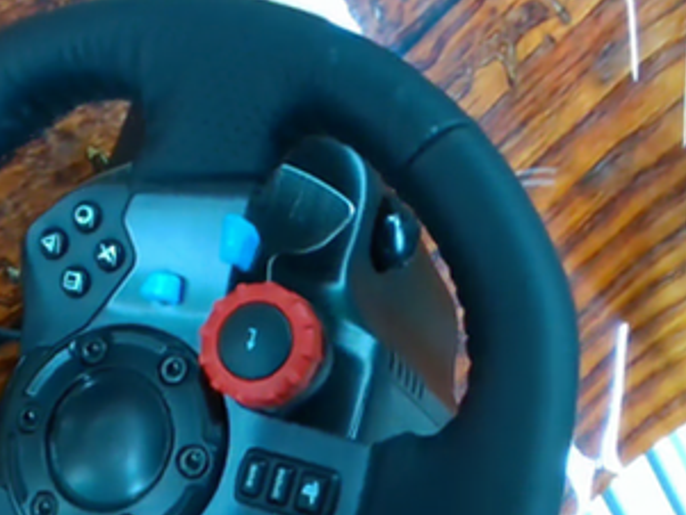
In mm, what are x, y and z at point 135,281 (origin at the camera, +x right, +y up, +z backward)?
(-63, -7, -309)

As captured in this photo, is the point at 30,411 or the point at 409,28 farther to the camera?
the point at 409,28

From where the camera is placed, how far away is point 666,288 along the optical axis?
2.013 ft

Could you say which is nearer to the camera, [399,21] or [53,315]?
[53,315]

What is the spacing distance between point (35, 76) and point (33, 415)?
0.106 m

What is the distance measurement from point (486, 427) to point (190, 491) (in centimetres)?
8.9

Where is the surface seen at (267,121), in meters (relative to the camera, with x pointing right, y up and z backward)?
(-0.022, 0.039, -0.302)

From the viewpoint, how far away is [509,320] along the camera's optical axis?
0.263m

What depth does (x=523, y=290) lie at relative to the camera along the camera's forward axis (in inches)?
10.37

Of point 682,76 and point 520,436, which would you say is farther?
point 682,76

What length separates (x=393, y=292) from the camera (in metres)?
0.401

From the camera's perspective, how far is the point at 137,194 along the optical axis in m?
0.313

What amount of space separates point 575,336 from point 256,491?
0.318ft

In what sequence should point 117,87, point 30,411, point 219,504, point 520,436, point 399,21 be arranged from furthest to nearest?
point 399,21 → point 117,87 → point 30,411 → point 219,504 → point 520,436

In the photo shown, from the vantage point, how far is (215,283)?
0.303 meters

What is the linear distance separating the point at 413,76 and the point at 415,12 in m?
0.269

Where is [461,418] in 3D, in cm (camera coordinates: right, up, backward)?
(3.1, -4.1, -26.4)

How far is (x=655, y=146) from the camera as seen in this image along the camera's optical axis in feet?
2.008

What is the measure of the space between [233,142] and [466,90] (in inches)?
10.98

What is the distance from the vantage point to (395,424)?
377mm

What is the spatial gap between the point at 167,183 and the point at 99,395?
0.067 m

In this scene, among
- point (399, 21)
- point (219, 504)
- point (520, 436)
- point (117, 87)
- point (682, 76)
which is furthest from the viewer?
point (682, 76)

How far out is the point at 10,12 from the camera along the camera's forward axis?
44.9 centimetres
